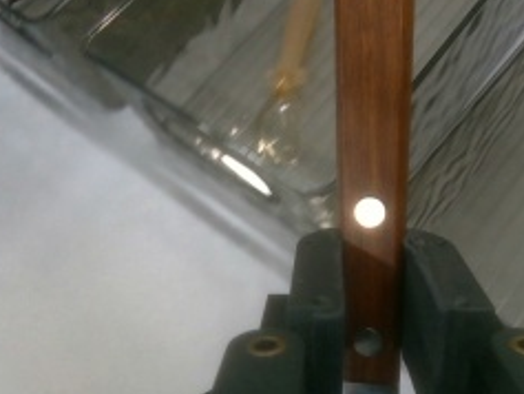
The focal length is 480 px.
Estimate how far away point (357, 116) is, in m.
0.082
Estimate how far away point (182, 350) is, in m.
0.242
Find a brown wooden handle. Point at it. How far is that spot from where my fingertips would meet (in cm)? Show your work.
Where the fingertips would meet: pixel (366, 262), depth ~ 11.2 cm
Brown wooden handle: pixel (383, 83), depth ~ 8.1 cm
Ahead = object depth - fingertip depth = 8.1 - 11.2 = -3.1 cm
Right of the fingertips ~ 0.0 cm
Down from the fingertips ~ -3.2 cm
Distance = sqrt(ahead**2 + right**2 + down**2) = sqrt((-3.1)**2 + 0.0**2 + (-3.2)**2) = 4.5 cm
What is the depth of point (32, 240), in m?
0.281
